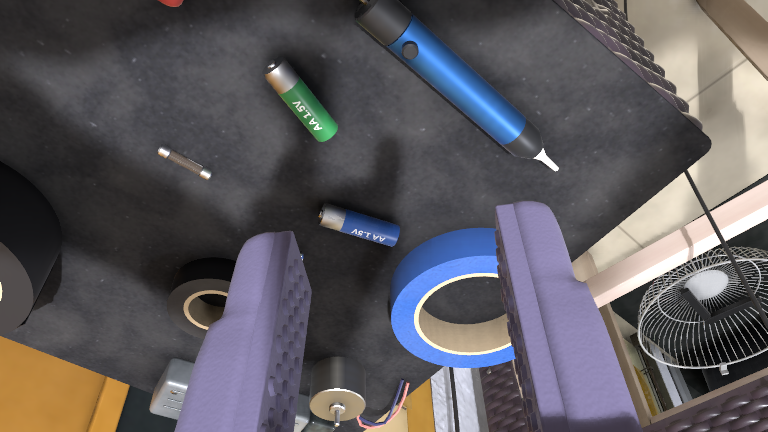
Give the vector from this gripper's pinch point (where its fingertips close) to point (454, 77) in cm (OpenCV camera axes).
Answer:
(3.2, -7.5, 19.6)

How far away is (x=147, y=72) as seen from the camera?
0.341 metres

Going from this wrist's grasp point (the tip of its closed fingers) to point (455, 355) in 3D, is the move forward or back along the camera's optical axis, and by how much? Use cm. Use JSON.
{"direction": "forward", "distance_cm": 33.2}

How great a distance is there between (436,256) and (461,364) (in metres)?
0.103

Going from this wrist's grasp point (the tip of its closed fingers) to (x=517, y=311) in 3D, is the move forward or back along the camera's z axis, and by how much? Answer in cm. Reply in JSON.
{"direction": "back", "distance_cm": 2.9}

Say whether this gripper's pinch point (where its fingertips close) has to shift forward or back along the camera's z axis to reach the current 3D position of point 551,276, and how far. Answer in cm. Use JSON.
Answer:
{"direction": "back", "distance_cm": 2.5}

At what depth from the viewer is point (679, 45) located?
112.7 centimetres

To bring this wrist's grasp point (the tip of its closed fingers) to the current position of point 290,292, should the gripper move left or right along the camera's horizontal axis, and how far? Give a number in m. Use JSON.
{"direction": "left", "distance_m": 0.019}

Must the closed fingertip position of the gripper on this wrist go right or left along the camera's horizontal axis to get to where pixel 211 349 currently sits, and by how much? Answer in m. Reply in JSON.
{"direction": "left", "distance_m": 0.030}

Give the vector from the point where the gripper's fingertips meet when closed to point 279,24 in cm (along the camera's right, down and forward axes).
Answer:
(-5.4, -10.1, 19.5)

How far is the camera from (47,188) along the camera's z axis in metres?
0.389

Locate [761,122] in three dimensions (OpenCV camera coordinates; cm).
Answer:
(70.4, -17.4, 123.5)

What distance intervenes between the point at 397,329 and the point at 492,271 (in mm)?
79

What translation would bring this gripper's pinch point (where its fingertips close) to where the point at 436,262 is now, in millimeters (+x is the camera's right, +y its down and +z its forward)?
(29, 22, 275)

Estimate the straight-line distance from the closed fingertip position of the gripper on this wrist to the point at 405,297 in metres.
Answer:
0.295

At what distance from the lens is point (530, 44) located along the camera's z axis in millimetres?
336

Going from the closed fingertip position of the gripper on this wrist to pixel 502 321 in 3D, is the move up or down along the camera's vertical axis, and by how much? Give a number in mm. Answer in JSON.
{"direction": "down", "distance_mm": 68}

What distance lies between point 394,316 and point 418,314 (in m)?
0.016

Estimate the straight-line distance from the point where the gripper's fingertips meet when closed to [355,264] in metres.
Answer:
0.308

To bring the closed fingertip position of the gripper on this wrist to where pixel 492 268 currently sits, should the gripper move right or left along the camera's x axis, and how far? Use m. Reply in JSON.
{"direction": "right", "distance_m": 0.064}
